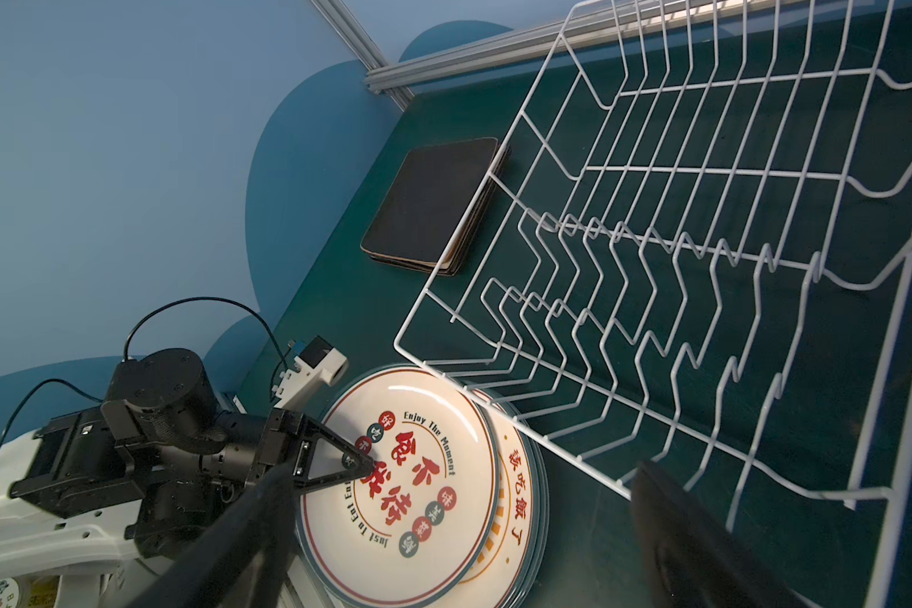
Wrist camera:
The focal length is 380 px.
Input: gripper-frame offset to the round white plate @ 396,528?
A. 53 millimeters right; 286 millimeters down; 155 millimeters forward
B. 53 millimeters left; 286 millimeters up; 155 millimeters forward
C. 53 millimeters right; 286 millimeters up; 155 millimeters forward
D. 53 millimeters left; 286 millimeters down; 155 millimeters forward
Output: D
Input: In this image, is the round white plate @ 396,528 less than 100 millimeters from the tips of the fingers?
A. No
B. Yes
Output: A
